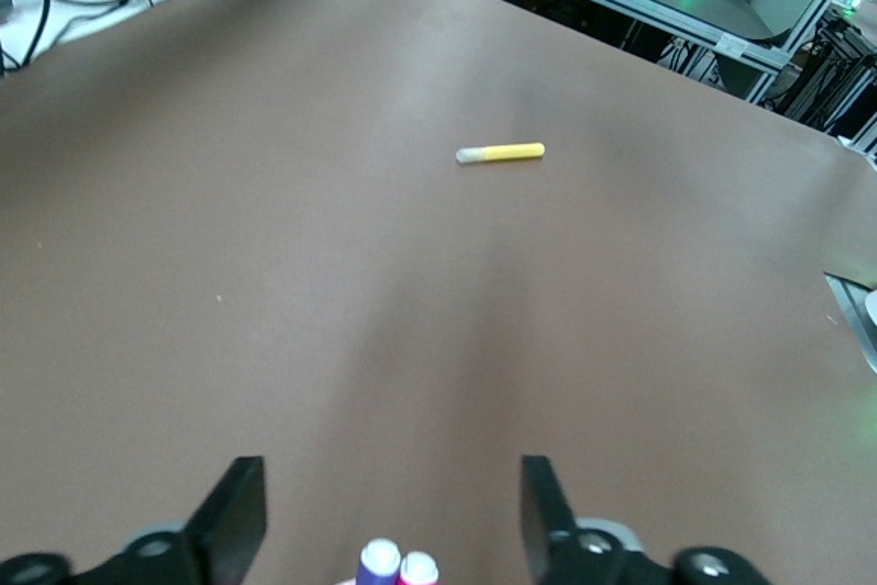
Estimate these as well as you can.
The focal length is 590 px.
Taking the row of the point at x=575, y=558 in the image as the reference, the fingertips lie above it.
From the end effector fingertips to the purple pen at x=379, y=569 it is 0.08 m.
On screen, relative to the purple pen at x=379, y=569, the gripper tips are higher.
